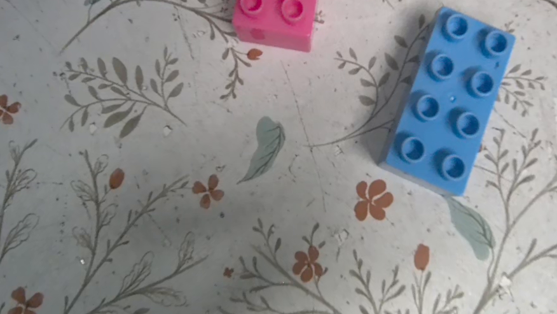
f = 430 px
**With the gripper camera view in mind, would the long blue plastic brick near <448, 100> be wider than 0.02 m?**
Yes

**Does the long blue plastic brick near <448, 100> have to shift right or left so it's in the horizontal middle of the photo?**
Left

